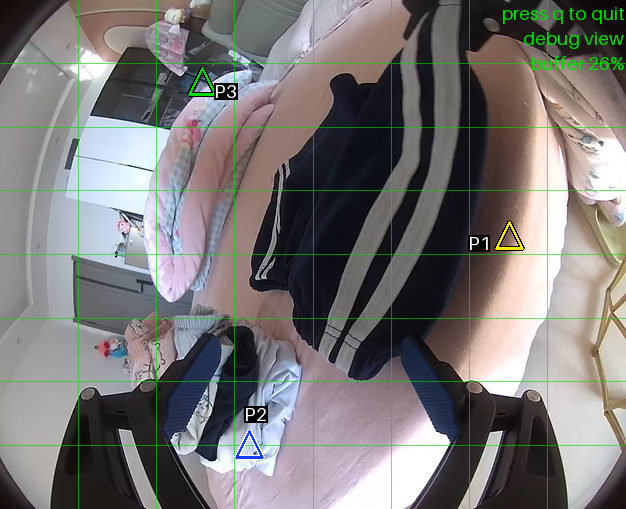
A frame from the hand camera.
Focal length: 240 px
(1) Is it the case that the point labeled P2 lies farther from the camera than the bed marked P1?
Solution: Yes.
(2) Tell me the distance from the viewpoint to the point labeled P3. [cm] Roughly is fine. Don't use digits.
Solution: One hundred fifty-five centimetres.
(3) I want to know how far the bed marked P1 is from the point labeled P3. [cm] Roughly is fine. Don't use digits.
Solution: Two hundred forty-nine centimetres.
